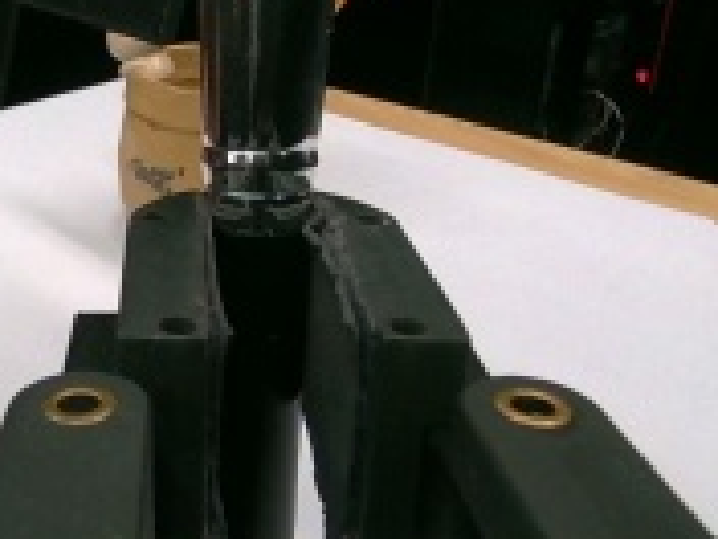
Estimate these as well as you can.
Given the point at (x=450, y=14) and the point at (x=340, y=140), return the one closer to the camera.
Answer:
the point at (x=340, y=140)
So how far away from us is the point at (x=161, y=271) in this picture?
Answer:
8.7 cm
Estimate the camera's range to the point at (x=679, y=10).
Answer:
195.1 cm
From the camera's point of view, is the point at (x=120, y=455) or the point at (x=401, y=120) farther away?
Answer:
the point at (x=401, y=120)
